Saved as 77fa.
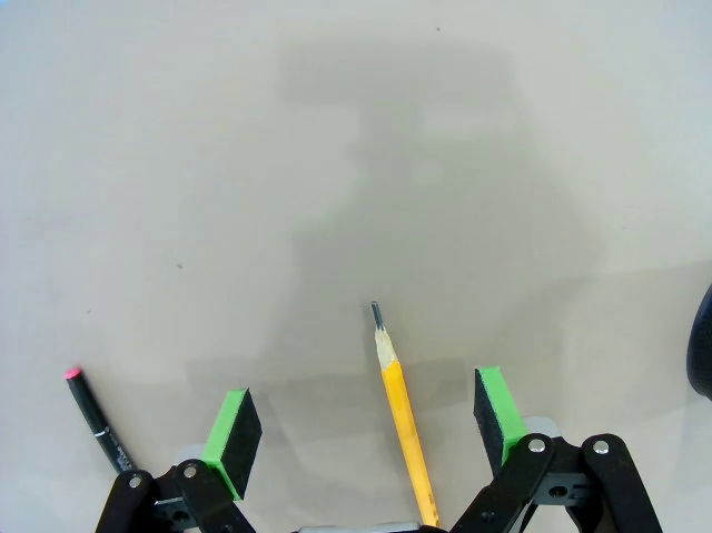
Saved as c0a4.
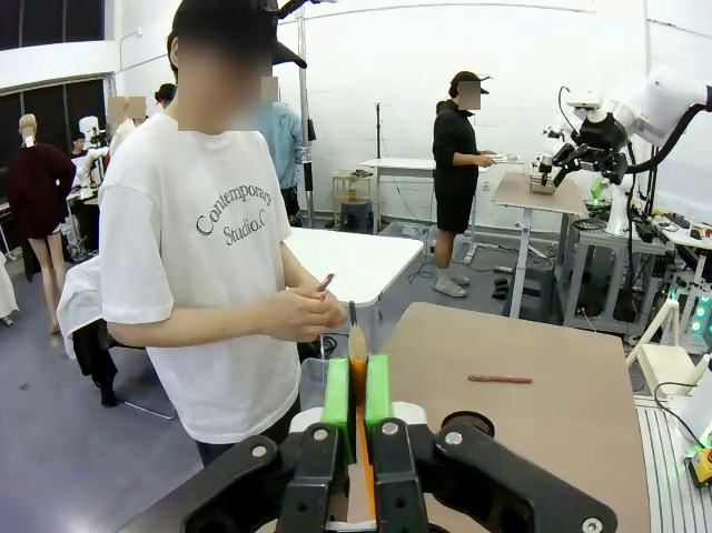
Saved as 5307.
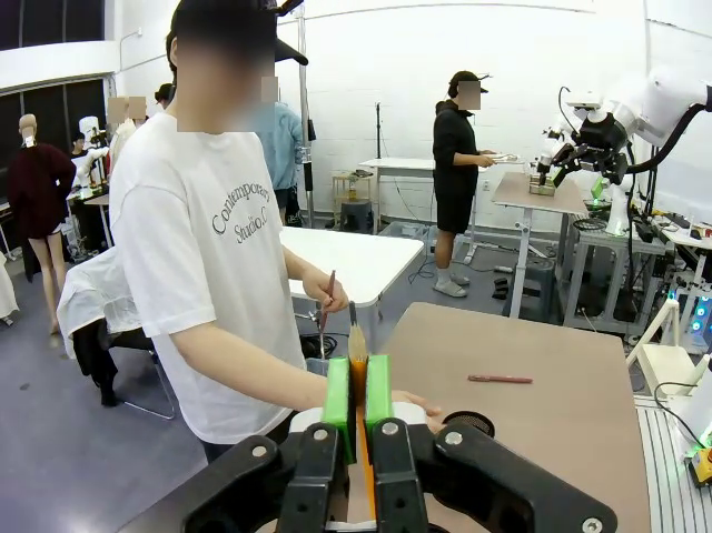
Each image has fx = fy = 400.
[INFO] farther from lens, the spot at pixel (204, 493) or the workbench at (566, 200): The workbench at (566, 200).
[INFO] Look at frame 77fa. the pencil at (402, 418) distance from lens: 15 cm.
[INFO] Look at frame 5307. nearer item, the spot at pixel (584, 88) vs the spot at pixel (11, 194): The spot at pixel (11, 194).
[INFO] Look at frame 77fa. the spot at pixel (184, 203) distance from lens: 14 cm.
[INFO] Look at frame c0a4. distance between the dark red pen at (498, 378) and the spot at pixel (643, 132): 60 cm.
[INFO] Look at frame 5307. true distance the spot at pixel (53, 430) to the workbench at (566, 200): 346 cm.
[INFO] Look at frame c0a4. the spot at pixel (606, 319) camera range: 235 cm.
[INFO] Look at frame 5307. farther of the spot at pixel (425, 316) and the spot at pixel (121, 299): The spot at pixel (121, 299).
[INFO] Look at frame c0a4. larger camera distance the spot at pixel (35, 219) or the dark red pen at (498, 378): The spot at pixel (35, 219).
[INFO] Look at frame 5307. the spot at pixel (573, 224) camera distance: 235 cm.
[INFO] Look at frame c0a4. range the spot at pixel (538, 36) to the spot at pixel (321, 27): 245 cm.
